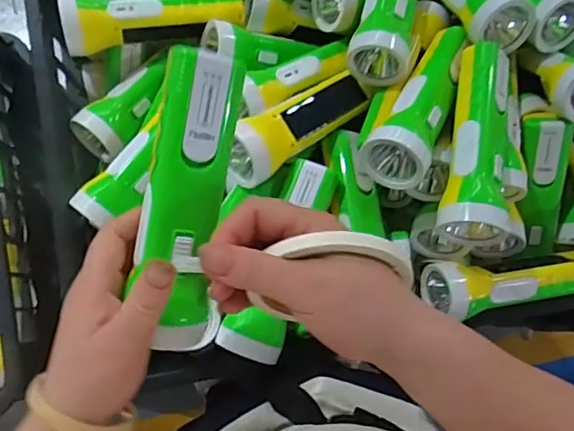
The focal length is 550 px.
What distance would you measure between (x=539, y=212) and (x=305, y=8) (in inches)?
12.05

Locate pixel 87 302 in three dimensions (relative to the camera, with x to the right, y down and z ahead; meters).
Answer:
(-0.111, 0.048, 0.306)

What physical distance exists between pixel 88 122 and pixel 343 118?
237mm

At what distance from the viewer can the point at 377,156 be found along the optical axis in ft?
1.43

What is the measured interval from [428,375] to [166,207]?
0.557 feet

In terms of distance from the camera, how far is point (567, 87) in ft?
1.52

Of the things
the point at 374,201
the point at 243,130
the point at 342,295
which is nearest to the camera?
the point at 342,295

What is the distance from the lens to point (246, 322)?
1.480 ft

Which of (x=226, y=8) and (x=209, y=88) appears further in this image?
(x=226, y=8)

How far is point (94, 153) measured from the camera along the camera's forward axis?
54.4cm

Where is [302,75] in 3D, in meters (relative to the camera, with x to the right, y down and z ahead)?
(0.014, -0.129, 0.506)

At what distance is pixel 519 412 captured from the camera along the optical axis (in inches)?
11.68

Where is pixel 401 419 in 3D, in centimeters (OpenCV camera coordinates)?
(7.8, 13.9, 37.5)

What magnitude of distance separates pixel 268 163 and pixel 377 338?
0.20 m

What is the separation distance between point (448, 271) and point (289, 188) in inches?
6.19

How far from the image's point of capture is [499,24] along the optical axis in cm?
48.5

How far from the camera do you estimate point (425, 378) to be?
11.51 inches

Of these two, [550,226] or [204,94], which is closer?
[204,94]

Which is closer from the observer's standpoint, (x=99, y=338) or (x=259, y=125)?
(x=99, y=338)

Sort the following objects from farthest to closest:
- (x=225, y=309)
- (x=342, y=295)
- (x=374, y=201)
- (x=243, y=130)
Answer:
1. (x=374, y=201)
2. (x=243, y=130)
3. (x=225, y=309)
4. (x=342, y=295)

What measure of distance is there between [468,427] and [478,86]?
0.920 feet

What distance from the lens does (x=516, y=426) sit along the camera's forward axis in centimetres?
29.6

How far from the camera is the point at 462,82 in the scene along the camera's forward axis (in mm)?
470
